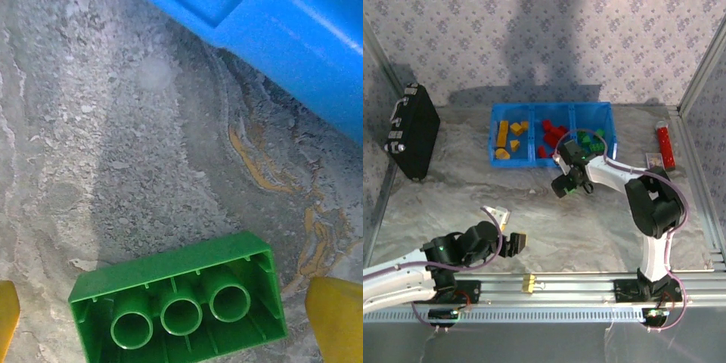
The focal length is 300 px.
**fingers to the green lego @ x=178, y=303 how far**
1.0 centimeters from the fingertips.

